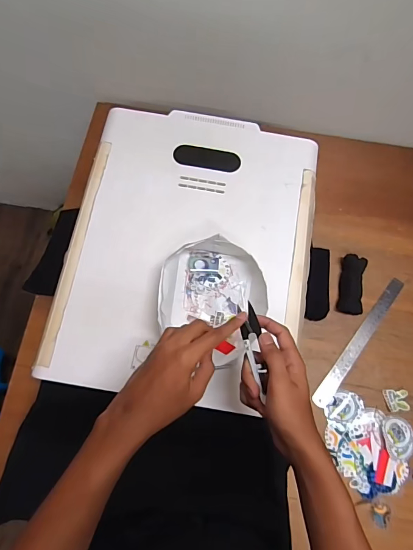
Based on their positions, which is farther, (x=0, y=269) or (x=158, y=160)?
(x=0, y=269)

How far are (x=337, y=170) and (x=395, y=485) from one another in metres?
0.664

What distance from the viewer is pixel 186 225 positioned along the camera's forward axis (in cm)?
61.4

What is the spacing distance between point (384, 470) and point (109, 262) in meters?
0.622

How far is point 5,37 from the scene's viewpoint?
5.579 feet

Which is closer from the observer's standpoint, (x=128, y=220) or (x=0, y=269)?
(x=128, y=220)

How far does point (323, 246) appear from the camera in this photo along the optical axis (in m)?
0.797

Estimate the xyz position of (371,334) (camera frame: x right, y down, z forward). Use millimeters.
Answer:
(338, 123, 737)

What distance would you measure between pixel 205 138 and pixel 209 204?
13.6 centimetres

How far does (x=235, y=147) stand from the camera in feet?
2.178

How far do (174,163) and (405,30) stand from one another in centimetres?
69.2

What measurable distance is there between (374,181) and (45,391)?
0.841m

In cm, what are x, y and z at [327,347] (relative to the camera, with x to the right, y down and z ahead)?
(24.9, 14.9, 73.9)

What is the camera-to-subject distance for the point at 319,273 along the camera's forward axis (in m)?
0.775

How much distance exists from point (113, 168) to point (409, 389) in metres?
0.715

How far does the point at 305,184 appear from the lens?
64.8 centimetres

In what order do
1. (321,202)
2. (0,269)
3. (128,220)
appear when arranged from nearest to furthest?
(128,220), (321,202), (0,269)

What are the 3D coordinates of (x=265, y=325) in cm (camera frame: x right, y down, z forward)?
(7.3, 6.2, 44.6)

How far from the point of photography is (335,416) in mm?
688

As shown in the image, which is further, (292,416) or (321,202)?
(321,202)

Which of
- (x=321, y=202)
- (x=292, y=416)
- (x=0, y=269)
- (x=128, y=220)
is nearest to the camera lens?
(x=292, y=416)

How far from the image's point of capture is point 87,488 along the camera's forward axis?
0.343m

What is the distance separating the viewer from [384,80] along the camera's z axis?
0.932 meters
